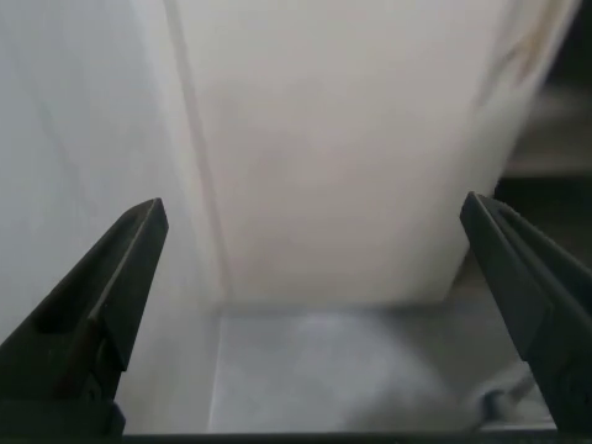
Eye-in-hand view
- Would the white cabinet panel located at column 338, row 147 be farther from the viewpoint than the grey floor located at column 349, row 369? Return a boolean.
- false
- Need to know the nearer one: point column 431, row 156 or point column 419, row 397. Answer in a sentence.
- That's point column 431, row 156.
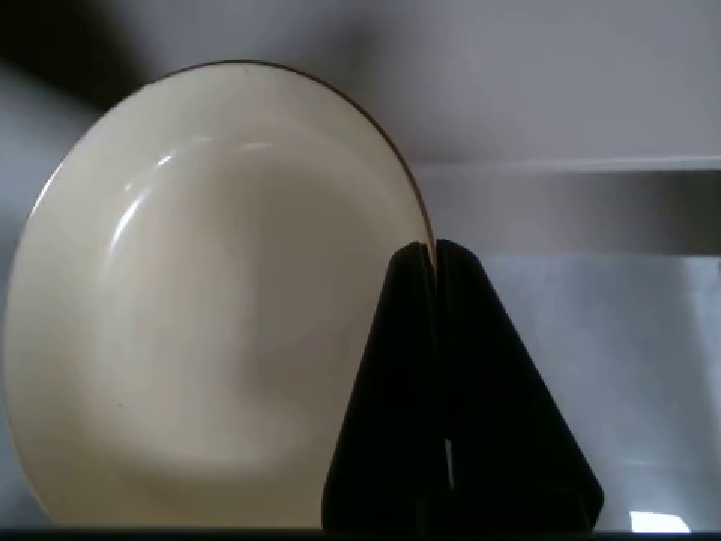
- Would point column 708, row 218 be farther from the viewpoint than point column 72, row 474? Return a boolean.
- true
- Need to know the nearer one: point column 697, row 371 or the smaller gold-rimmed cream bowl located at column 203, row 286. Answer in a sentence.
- That's the smaller gold-rimmed cream bowl located at column 203, row 286.
